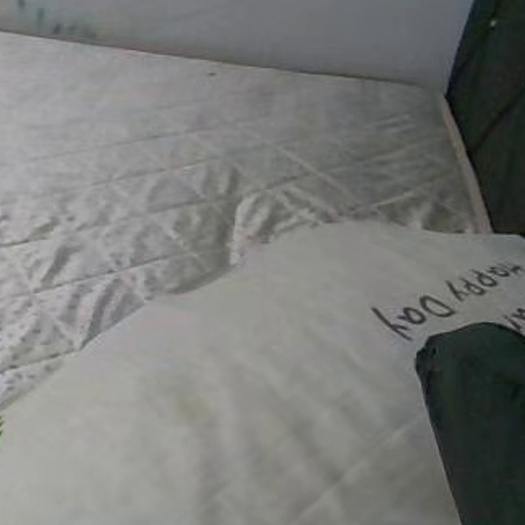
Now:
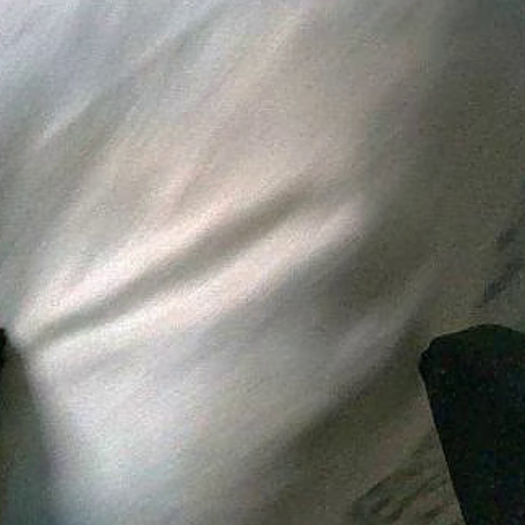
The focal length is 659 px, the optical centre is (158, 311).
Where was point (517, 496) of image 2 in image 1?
on the gripper
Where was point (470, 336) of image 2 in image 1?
on the gripper
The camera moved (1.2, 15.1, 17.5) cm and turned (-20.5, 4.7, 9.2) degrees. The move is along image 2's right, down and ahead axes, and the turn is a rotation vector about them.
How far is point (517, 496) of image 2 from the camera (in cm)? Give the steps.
In image 1: it moves with the camera, so can't triangulate
Depth ≈ 7.6 cm
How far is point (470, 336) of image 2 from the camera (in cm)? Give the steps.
In image 1: it moves with the camera, so can't triangulate
Depth ≈ 9.1 cm
